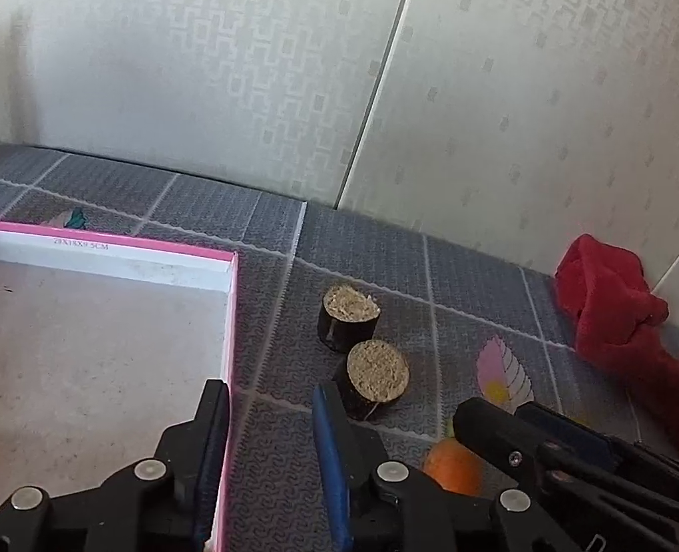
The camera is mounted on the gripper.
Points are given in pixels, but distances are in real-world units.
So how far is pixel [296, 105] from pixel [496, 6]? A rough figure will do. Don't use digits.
seventeen centimetres
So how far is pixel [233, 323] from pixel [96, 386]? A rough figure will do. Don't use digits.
seven centimetres
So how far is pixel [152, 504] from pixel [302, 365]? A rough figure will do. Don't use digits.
fifteen centimetres
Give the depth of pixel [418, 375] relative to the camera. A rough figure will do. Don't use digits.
twenty-three centimetres
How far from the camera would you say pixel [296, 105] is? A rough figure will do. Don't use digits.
twenty-eight centimetres
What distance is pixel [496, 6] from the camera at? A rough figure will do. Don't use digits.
twenty-two centimetres
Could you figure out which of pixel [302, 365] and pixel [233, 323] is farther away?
pixel [302, 365]
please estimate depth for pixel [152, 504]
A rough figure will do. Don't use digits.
seven centimetres
